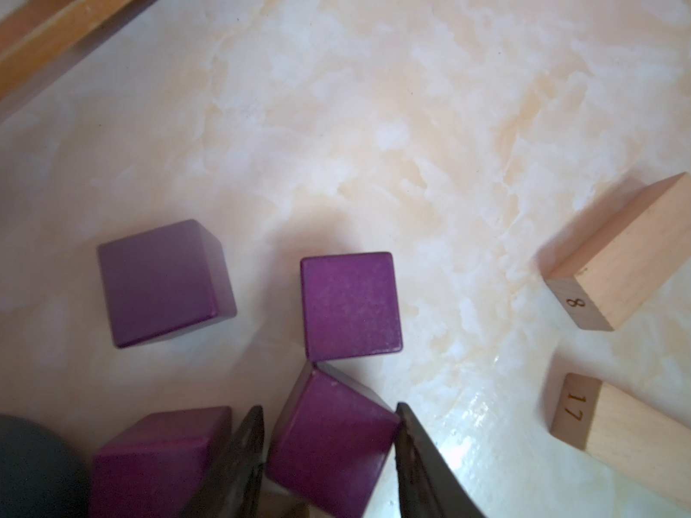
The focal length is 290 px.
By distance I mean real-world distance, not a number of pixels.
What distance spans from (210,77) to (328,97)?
0.052 metres

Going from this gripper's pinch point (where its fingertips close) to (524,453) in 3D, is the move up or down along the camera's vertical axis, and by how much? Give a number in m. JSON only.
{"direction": "down", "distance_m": 0.021}

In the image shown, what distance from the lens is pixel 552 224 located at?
13.8 centimetres

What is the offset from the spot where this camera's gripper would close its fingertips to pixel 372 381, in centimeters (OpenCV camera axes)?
(1.7, -0.4, 1.8)

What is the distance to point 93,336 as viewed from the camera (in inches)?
3.93

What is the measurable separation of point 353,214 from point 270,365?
0.215 ft

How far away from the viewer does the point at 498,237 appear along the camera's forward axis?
13.2 cm

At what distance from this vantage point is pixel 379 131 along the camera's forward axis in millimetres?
132

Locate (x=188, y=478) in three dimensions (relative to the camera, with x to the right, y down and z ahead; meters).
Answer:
(-0.041, 0.054, 0.074)

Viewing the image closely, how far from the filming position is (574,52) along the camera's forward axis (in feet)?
0.516

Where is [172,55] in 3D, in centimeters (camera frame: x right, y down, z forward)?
(-7.7, -8.5, 12.2)

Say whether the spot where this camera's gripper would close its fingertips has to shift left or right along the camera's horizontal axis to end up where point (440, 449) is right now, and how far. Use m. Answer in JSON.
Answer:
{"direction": "right", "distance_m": 0.042}

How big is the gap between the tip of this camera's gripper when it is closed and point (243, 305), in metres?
0.048

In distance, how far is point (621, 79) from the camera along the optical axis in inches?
6.25

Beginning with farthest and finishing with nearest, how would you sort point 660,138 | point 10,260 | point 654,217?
point 660,138 → point 654,217 → point 10,260

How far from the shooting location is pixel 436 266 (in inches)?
4.95

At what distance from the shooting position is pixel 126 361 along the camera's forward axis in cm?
10.0

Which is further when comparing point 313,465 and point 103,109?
point 103,109

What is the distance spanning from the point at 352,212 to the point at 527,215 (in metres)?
0.080

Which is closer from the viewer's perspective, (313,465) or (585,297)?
(313,465)

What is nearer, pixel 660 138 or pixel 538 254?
pixel 538 254

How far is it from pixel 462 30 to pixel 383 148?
3.01 inches

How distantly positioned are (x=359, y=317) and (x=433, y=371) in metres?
0.049

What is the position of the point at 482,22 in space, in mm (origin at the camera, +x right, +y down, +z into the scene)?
(69, -113, 151)

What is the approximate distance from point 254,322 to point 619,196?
0.575ft

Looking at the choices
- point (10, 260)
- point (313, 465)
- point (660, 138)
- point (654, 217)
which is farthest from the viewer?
point (660, 138)

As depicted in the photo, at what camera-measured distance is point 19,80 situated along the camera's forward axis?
9.1 centimetres
